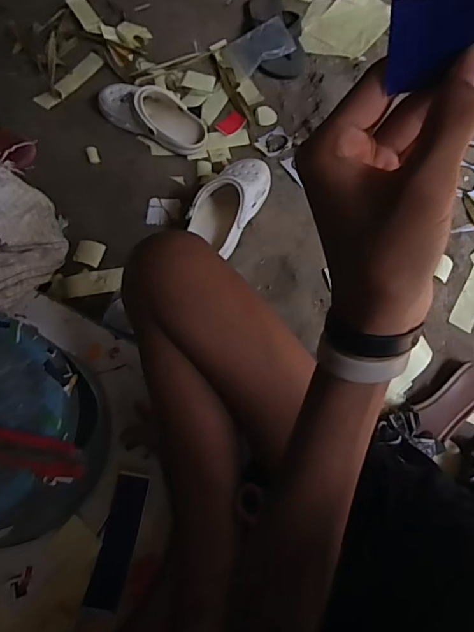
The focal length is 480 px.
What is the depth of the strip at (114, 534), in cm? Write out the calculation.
Edge pixels: (137, 474), (98, 610)
Actual size ≈ 17.2 cm
Size in pixels = √((137 − 98)² + (610 − 474)²) = 141 px
Depth = focal length × actual size / size in pixels = 480 × 17.2 / 141 = 58.6 cm
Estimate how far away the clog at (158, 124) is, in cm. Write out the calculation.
Edge pixels: (100, 90), (206, 139)
Actual size ≈ 23.4 cm
Size in pixels = √((206 − 100)² + (139 − 90)²) = 117 px
Depth = focal length × actual size / size in pixels = 480 × 23.4 / 117 = 96.0 cm
